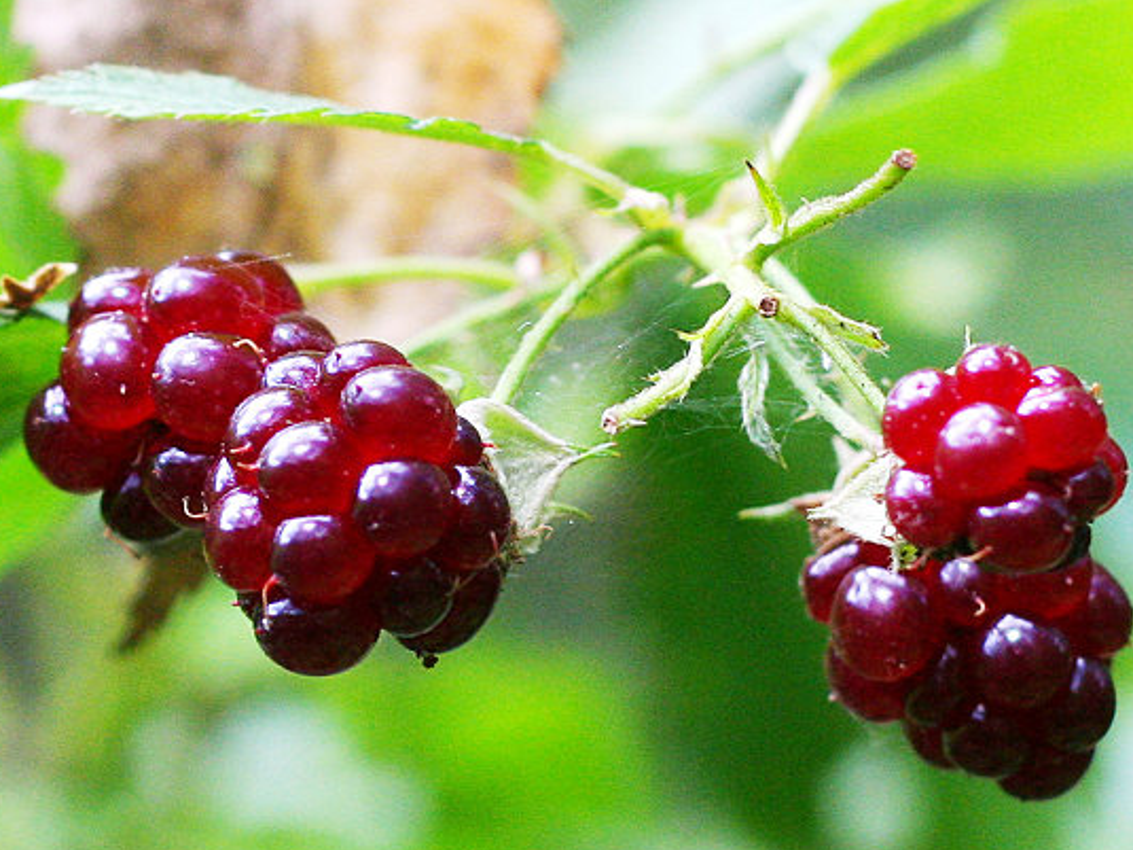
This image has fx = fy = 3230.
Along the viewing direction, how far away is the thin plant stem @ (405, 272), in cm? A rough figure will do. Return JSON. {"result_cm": 20}
